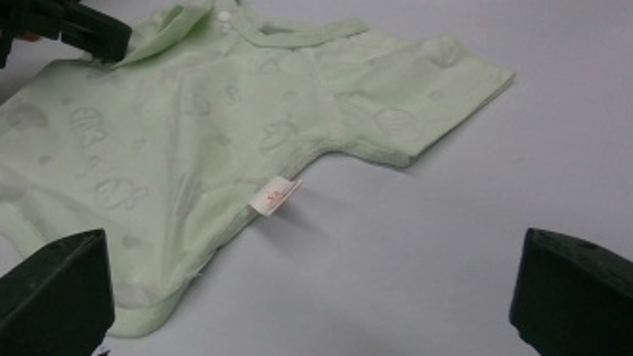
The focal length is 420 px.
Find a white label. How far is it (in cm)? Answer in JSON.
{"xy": [274, 198], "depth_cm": 17.8}
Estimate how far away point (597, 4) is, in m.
0.250
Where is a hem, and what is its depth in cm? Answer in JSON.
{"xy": [196, 263], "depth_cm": 17.5}
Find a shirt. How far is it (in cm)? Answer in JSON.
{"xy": [203, 129], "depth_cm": 22.3}
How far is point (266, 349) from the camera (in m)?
0.149
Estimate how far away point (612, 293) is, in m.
0.068
